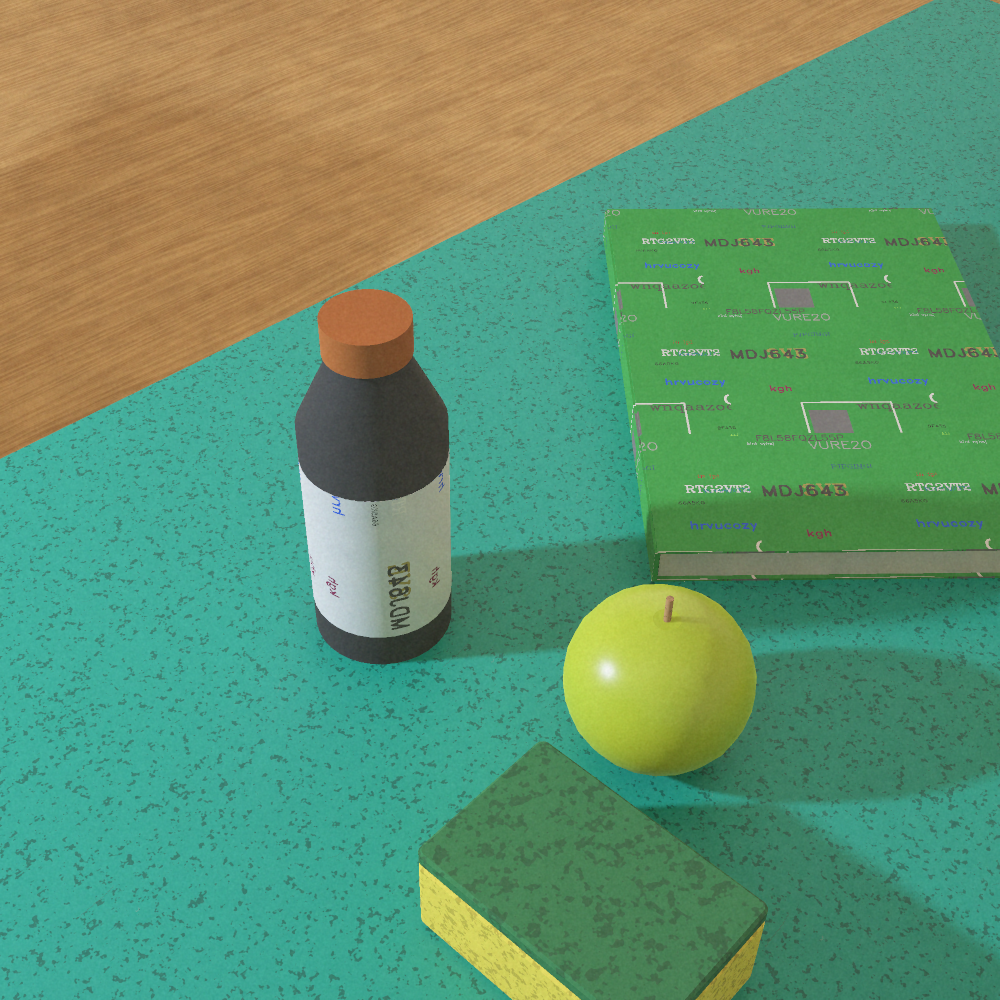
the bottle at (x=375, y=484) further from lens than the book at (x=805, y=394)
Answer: Nope
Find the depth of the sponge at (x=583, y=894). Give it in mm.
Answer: 416 millimetres
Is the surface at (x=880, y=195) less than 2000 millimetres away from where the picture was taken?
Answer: Yep
